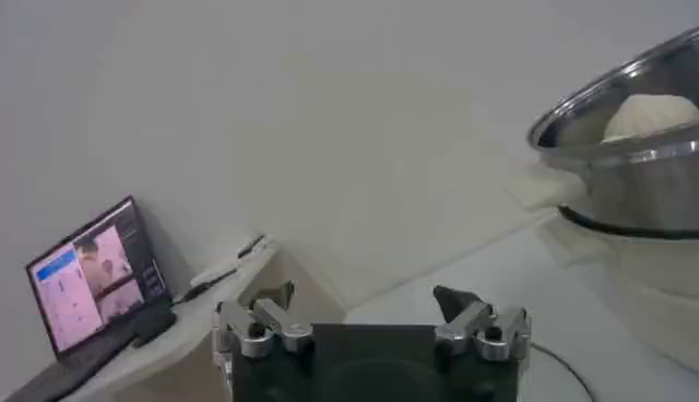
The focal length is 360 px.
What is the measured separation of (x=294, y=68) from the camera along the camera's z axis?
0.66m

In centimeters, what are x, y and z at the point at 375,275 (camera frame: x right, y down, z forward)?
(5.9, 15.6, 75.5)

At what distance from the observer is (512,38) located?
58.3cm

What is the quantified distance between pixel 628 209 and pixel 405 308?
1.503ft

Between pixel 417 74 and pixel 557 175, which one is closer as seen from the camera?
pixel 557 175

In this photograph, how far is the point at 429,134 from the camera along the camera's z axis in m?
0.66

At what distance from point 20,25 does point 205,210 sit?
0.52 meters

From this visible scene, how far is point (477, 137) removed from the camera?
641mm

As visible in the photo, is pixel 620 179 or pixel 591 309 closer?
pixel 620 179

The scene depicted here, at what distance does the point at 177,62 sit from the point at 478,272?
2.255ft

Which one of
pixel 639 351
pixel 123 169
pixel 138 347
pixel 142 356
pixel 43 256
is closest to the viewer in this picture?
pixel 639 351

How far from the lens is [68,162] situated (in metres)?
0.80

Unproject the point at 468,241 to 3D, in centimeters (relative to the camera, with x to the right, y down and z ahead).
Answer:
(23.5, 7.9, 70.0)

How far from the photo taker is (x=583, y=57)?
57.1cm

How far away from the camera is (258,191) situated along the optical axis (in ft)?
2.44

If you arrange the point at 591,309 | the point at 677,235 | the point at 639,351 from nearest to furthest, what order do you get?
the point at 677,235, the point at 639,351, the point at 591,309

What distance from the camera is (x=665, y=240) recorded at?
0.24 m

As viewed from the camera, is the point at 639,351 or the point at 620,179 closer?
the point at 620,179

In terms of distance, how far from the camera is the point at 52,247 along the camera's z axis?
0.85 m

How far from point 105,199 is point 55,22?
366 millimetres

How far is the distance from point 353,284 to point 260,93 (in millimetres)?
431

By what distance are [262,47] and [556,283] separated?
618 millimetres

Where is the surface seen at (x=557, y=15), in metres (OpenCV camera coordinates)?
(0.331, -0.292, 0.561)
